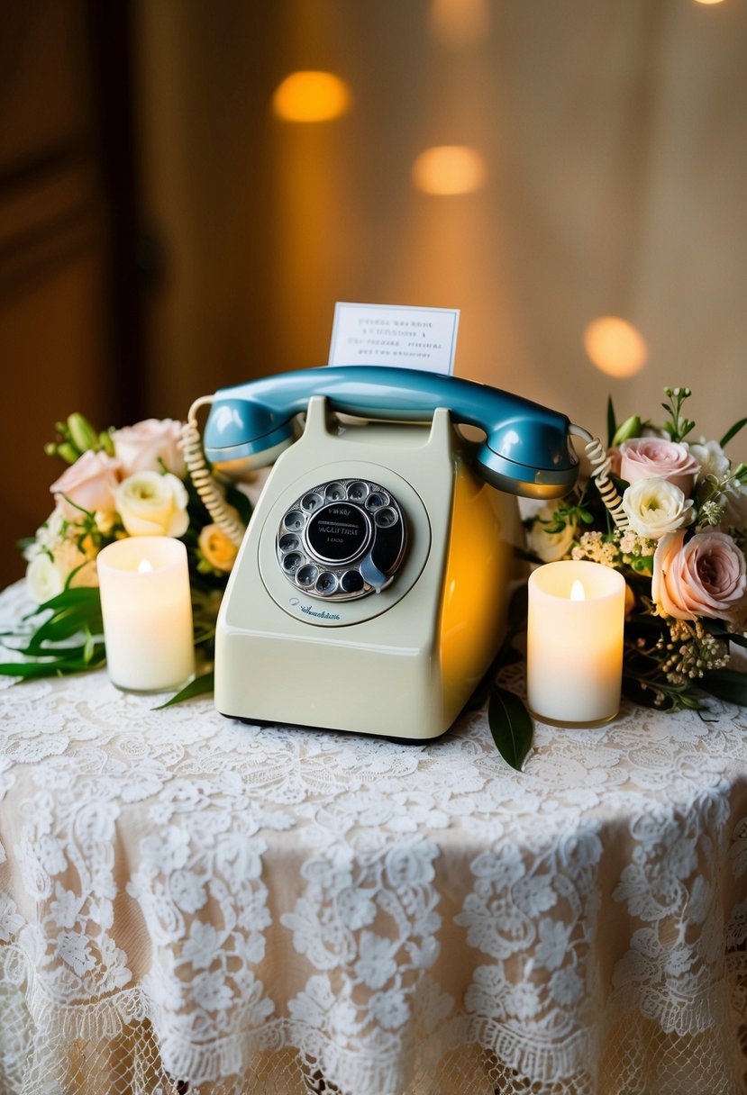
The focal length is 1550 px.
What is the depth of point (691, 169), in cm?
125.2
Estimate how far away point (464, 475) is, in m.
0.897
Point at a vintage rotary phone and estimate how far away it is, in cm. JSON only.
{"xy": [369, 540], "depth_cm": 85.7}
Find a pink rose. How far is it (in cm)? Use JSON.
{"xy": [700, 577], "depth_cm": 87.8}
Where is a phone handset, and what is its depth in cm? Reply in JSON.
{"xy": [381, 395], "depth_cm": 90.3}
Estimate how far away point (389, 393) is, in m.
0.901
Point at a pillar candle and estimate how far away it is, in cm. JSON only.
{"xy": [575, 643], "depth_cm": 86.2}
